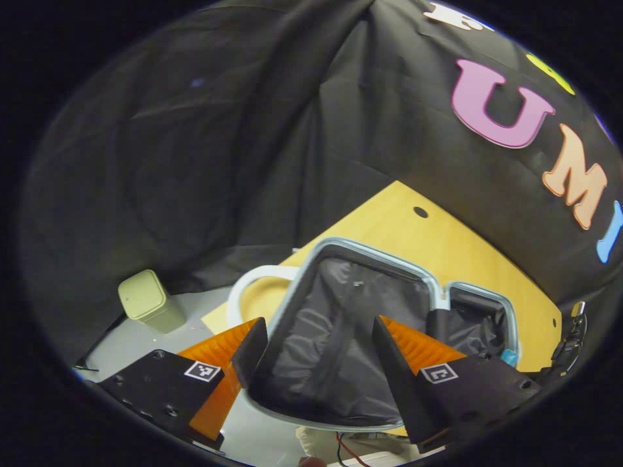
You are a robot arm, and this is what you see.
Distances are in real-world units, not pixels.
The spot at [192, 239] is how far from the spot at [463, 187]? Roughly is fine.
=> 38 inches
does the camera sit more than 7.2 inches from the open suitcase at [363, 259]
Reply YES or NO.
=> YES
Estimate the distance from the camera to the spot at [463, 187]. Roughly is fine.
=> 21 inches
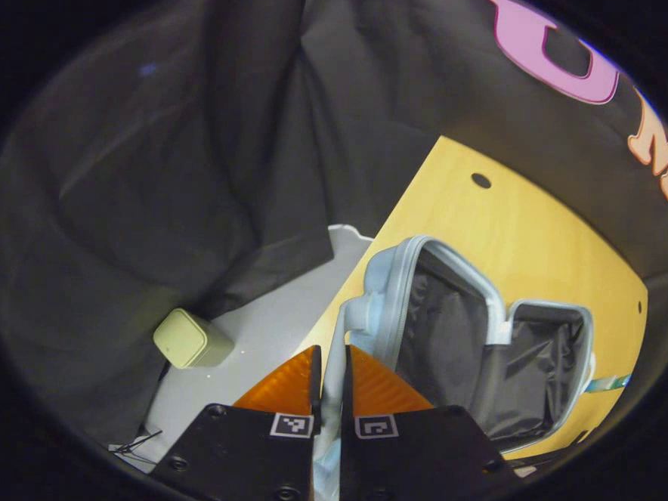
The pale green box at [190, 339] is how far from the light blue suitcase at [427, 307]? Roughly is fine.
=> 29 inches
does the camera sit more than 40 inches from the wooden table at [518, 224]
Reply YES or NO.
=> NO
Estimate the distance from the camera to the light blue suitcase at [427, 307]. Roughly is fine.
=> 11 inches
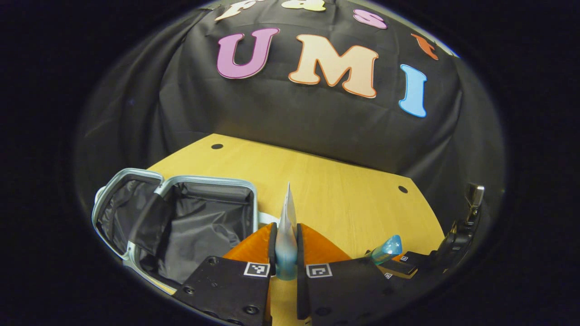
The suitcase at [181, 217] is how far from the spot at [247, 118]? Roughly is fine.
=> 21 inches
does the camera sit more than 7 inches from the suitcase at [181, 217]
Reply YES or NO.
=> YES
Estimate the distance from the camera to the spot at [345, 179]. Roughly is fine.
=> 20 inches
